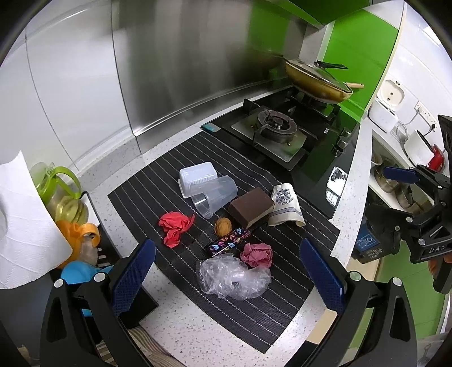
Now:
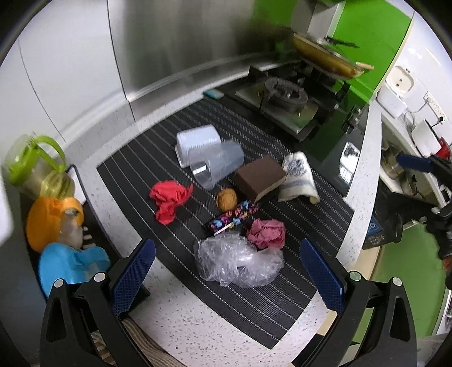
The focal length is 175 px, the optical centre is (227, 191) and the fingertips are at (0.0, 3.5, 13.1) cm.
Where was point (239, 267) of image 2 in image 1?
[234, 283]
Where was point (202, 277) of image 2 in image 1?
[203, 291]
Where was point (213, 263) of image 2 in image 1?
[212, 279]
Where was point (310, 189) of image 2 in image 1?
[295, 215]
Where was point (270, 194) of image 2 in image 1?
[260, 221]
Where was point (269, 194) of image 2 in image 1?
[259, 221]
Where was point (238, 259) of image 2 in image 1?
[232, 275]
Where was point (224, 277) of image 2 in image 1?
[221, 290]
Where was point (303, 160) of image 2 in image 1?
[290, 189]
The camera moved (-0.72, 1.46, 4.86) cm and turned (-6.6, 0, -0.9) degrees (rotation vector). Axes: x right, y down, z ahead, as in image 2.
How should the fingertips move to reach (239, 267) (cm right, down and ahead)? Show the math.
Same point in image 1: (234, 283)
Lens distortion: too large to triangulate
Estimated depth ≈ 20.1 cm
Right of the camera ≈ 1.5 cm
Down from the camera ≈ 9.4 cm
Offset = (right, down, depth) - fingertips = (1.5, 9.4, 20.1) - (0.0, 3.5, 13.1) = (1.5, 5.9, 7.0) cm
Between the fingers? no
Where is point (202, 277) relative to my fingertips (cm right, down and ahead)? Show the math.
Same point in image 1: (203, 291)
Lens distortion: too large to triangulate
Estimated depth ≈ 20.7 cm
Right of the camera ≈ -3.3 cm
Down from the camera ≈ 11.2 cm
Offset = (right, down, depth) - fingertips = (-3.3, 11.2, 20.7) - (0.0, 3.5, 13.1) = (-3.3, 7.7, 7.6) cm
Between the fingers? no
